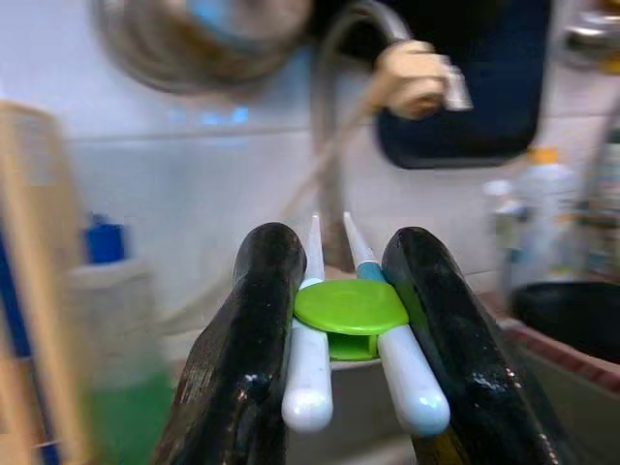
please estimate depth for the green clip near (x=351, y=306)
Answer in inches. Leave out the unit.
3.2
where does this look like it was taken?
It looks like a kitchen sink area with a pale tiled wall behind it.
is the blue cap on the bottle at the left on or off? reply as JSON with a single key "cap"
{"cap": "on"}
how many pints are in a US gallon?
8 pints
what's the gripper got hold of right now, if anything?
It's holding a pair of white sticks with pointed tips, joined by a green piece.
